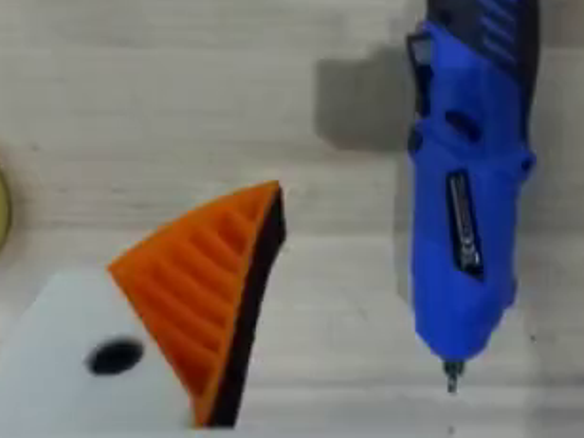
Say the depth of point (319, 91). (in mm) Point (319, 91) sits about 324 mm away.
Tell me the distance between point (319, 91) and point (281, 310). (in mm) Just about 119 mm.
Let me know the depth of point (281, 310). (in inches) It's roughly 14.7 in from the lens.
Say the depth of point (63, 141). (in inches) Maybe 14.0 in.
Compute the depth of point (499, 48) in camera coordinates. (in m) That's 0.264 m.
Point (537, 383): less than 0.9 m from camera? yep
